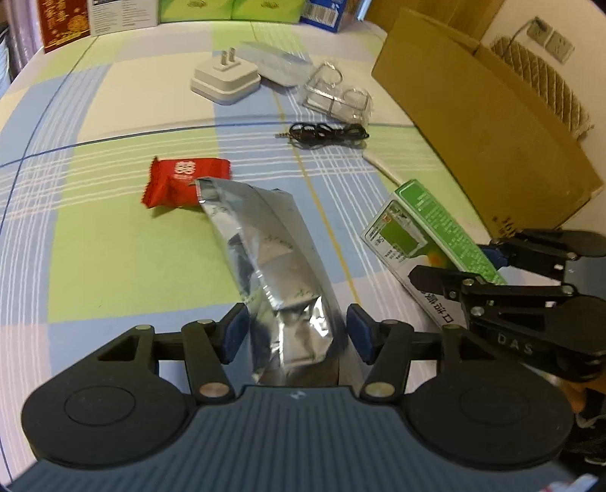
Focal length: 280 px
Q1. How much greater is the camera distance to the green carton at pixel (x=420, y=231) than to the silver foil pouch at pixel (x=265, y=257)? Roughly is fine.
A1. 5 cm

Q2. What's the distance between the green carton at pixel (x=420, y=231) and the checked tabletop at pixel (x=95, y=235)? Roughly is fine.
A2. 23 cm

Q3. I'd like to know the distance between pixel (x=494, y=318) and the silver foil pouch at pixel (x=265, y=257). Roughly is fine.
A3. 11 cm

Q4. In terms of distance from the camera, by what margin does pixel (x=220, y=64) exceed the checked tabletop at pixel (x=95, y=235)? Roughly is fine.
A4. 8 cm

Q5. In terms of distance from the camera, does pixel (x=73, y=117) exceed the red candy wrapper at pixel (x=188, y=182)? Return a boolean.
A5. true

